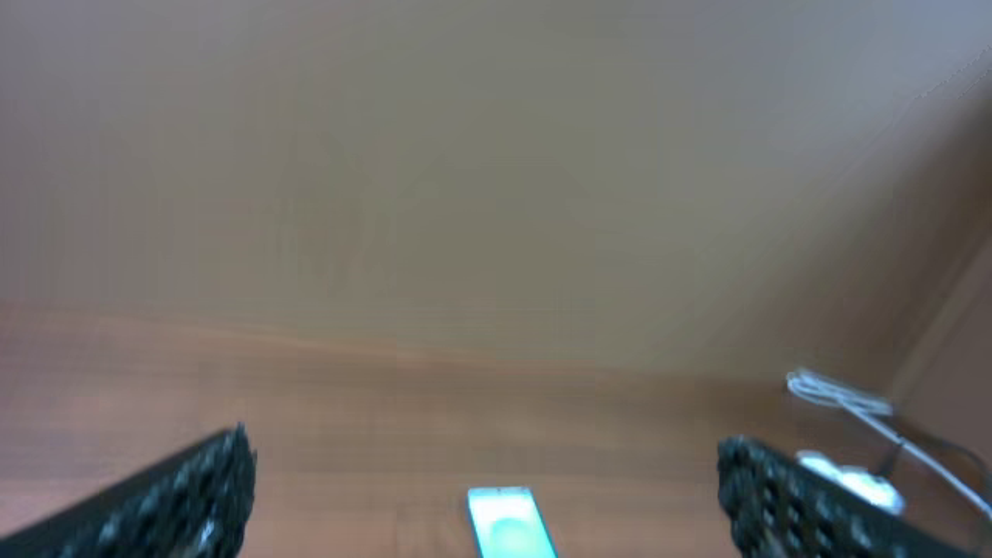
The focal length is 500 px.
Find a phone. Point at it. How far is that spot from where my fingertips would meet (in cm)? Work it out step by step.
Where the fingertips would meet: at (491, 458), depth ≈ 9.5 cm
Phone: at (512, 533), depth ≈ 45.6 cm
Forward = object depth - fingertip depth = 45.6 - 9.5 = 36.1 cm
Right of the fingertips ≈ 1.5 cm
Down from the fingertips ≈ 19.7 cm
Distance = sqrt(forward^2 + right^2 + down^2) = sqrt(36.1^2 + 1.5^2 + 19.7^2) = 41.2 cm
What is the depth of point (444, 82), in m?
0.571
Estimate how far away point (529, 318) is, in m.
0.734
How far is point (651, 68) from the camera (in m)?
0.610
